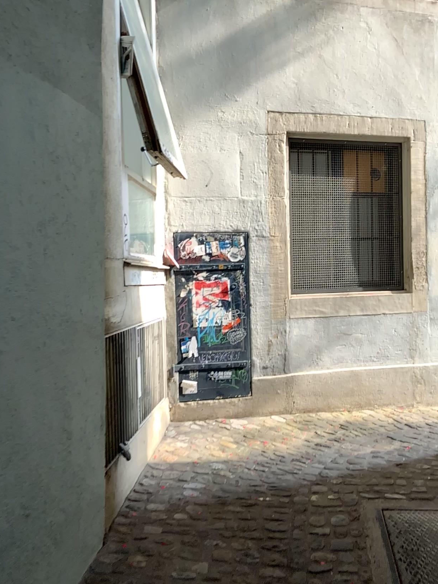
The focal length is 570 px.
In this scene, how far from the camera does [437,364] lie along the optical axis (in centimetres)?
476

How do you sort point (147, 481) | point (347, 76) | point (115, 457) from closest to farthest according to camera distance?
point (115, 457) → point (147, 481) → point (347, 76)

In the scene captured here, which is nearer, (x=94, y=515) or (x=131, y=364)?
(x=94, y=515)

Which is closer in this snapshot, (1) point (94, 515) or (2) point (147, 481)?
(1) point (94, 515)

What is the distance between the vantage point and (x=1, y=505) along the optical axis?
68.1 inches

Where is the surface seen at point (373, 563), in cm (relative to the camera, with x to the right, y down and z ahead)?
(63, 110, 231)

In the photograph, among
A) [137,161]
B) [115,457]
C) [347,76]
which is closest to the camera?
[115,457]

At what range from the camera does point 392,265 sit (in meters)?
4.76

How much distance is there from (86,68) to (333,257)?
9.18 ft

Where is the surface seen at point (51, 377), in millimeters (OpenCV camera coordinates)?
(-604, 309, 2054)

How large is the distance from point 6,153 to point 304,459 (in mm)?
2523

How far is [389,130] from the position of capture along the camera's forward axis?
4650 mm

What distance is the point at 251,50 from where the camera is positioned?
4300 millimetres

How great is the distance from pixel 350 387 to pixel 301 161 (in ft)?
6.09

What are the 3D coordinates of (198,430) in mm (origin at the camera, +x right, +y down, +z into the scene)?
(-144, 961, 3937)

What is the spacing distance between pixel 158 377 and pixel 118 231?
50.7 inches

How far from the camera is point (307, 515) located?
2765 mm

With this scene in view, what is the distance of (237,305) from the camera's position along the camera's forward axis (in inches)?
170

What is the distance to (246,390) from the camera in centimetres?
437

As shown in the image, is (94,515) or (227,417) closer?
(94,515)

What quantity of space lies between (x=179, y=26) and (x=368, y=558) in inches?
144

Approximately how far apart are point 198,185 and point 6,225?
2.54 metres

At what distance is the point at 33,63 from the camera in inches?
76.5
